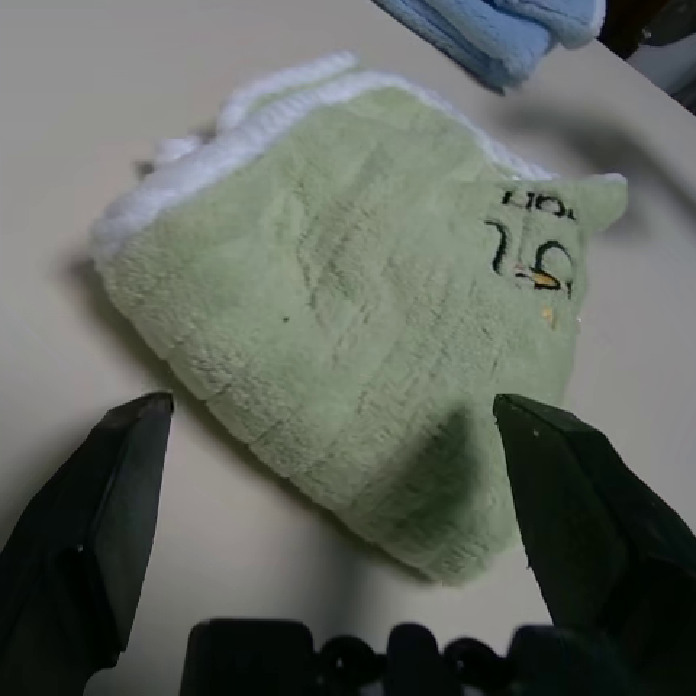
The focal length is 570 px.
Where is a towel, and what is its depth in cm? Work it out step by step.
Location: (348, 268)
Endpoints: (124, 195), (561, 394)
Size in the image = sqrt((561 - 124)**2 + (394 - 195)**2) = 480 px
Actual size ~ 12.5 cm
Depth = focal length * actual size / size in the image = 570 * 12.5 / 480 = 14.8 cm
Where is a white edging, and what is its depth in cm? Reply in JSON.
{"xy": [232, 148], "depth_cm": 15.6}
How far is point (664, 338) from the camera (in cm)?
28.7
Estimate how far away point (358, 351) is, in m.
0.139
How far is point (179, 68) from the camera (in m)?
0.227
